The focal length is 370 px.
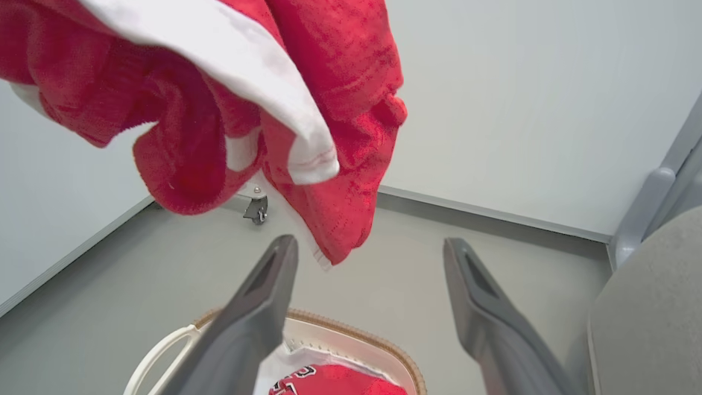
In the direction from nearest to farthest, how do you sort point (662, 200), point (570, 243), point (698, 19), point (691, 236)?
point (691, 236) < point (698, 19) < point (662, 200) < point (570, 243)

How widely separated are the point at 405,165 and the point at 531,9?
0.34 meters

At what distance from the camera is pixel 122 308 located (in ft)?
2.11

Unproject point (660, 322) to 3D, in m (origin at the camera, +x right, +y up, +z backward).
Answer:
(0.296, -0.119, -0.332)

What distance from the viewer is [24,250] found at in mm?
557

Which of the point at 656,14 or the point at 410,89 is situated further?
the point at 410,89

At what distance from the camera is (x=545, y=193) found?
0.69 m

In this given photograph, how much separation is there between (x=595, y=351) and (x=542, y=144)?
1.168 ft

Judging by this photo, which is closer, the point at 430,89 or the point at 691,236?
the point at 691,236

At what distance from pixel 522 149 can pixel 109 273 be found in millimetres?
826

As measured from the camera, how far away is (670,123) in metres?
0.56

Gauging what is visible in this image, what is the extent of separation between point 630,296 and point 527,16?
1.382 feet

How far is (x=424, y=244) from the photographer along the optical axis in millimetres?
781

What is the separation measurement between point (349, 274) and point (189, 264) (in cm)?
32.5

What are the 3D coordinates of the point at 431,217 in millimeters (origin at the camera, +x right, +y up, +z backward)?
(187, -49, -851)

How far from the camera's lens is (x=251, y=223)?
0.83 meters

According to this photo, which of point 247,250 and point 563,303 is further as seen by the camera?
point 247,250

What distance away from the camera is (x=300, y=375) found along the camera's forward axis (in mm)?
423

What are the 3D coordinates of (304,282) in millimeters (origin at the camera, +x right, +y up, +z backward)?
(-88, -162, -686)

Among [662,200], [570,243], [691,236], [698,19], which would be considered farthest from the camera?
[570,243]

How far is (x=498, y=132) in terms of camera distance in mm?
664

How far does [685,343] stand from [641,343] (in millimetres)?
57

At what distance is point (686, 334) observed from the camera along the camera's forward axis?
29.8cm
